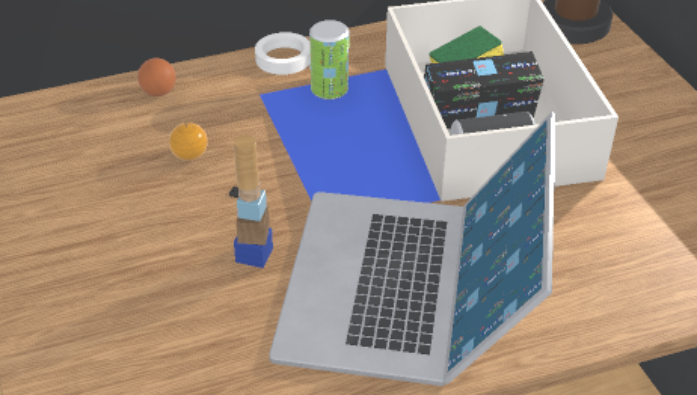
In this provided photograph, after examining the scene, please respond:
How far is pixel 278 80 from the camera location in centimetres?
184.2

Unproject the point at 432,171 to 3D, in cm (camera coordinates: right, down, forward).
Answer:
(13.0, -4.1, 162.4)

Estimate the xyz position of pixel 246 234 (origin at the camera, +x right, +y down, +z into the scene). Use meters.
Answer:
(-0.144, 0.052, 1.441)

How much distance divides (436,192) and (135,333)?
1.715ft

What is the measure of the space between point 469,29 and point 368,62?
187mm

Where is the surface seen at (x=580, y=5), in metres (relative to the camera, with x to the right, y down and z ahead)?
(0.414, -0.345, 1.903)

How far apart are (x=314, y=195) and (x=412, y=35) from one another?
0.413 m

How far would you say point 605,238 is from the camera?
5.020 feet

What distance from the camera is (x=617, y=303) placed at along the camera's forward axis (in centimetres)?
143.1

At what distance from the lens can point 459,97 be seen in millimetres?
1672

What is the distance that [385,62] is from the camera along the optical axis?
6.135 ft

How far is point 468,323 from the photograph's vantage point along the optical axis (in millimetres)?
1325

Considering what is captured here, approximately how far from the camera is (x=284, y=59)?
1.850 metres

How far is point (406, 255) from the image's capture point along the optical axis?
1.481m

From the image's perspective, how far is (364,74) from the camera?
185.4 centimetres

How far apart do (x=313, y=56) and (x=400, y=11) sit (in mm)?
177

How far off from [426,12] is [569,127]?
1.285 feet
